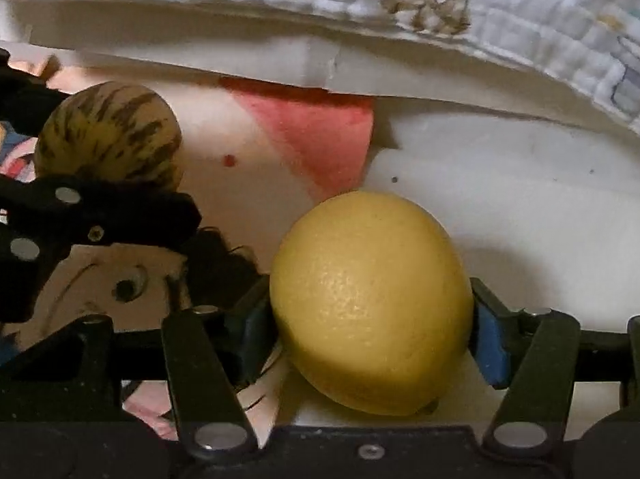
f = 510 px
Question: Let's figure out how wide the yellow round fruit @ (371, 291) is. [meters]
Answer: 0.045 metres.

Question: what is distance between the yellow round fruit @ (371, 291) and the striped yellow-purple melon-like fruit @ (113, 131)
[meters]
Answer: 0.090 metres.

Question: Report the depth value at the yellow round fruit @ (371, 291). [meters]
Answer: 0.108 metres.

